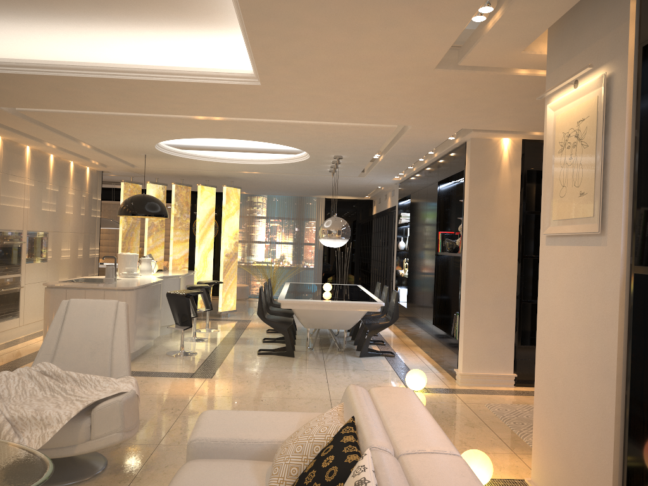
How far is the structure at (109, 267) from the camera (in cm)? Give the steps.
Edge pixels: (109, 255), (110, 282)
Real size ≈ 32.7 cm
Size in the image = √((110 − 109)² + (282 − 255)²) = 27 px
Focal length ≈ 560 px
Distance from the camera = focal length × real size / size in the image = 560 × 32.7 / 27 = 678.2 cm
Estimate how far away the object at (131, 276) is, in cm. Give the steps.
Edge pixels: (120, 276), (140, 276)
Real size ≈ 27.1 cm
Size in the image = 140 − 120 = 20 px
Distance from the camera = focal length × real size / size in the image = 560 × 27.1 / 20 = 758.8 cm
